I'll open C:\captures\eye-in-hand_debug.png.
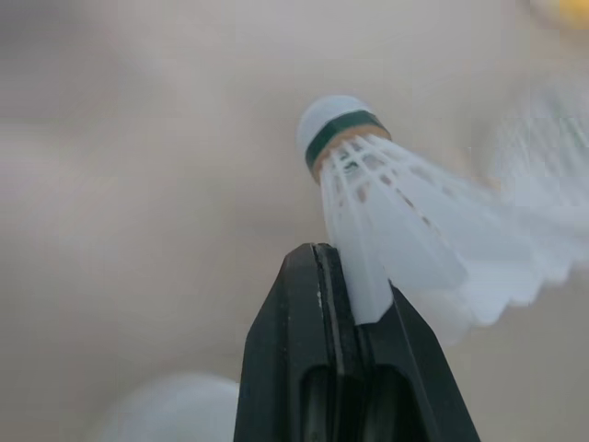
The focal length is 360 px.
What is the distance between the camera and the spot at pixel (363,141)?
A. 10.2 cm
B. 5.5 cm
A
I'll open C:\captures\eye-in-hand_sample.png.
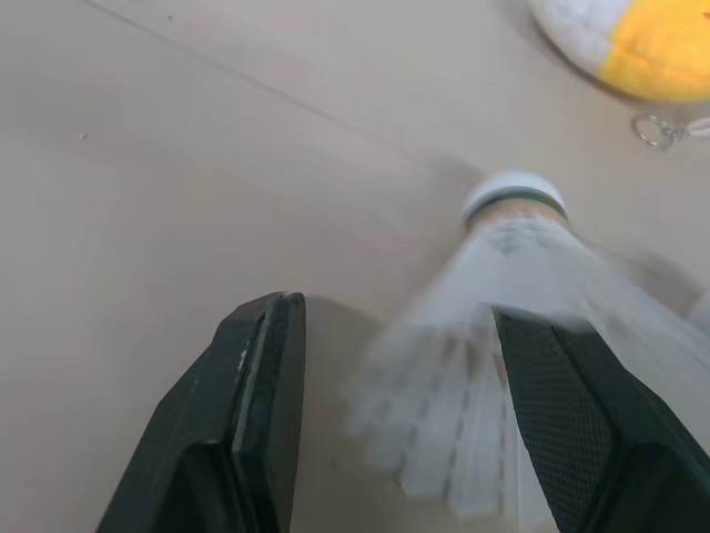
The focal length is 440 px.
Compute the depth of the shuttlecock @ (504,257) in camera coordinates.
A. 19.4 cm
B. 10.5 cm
B
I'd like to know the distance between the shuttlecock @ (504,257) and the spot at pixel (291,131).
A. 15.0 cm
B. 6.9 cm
B
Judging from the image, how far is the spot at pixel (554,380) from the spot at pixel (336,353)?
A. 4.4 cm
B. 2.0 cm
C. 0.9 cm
A
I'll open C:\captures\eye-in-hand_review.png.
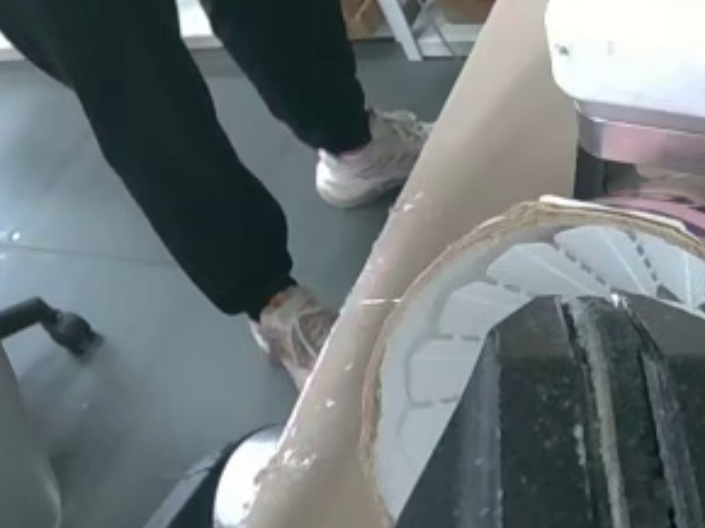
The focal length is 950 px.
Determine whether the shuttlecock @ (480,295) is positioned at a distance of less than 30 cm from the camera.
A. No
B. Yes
B
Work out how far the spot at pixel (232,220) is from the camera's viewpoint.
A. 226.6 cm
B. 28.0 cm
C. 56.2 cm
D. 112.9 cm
D
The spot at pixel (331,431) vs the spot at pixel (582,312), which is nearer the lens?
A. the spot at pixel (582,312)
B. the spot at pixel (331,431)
A
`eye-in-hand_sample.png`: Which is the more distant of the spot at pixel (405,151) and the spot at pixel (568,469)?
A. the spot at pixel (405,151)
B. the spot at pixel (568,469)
A
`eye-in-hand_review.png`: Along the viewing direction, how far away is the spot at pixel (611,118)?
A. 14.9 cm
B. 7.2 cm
A
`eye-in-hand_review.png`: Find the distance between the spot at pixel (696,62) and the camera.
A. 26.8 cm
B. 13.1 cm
B
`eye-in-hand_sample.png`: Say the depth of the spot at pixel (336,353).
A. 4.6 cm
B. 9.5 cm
B
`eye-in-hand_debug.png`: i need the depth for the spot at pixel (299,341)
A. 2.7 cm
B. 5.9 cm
B
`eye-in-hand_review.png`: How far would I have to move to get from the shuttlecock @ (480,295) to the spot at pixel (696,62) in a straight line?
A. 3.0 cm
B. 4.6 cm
B
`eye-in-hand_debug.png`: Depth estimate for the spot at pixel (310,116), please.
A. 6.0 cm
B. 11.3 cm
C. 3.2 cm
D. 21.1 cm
B
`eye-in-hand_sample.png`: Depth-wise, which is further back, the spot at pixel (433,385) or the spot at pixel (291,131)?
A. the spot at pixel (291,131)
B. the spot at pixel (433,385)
A
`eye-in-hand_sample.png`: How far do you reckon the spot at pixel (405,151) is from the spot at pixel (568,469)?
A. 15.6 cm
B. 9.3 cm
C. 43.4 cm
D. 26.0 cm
B
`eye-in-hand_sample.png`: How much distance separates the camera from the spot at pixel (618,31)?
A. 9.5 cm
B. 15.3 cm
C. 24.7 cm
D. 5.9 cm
B
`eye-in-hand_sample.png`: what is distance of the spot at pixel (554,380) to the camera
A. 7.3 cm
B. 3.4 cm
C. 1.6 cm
A
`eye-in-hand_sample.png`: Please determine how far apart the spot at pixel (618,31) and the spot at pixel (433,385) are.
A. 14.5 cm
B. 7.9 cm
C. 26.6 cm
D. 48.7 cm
A
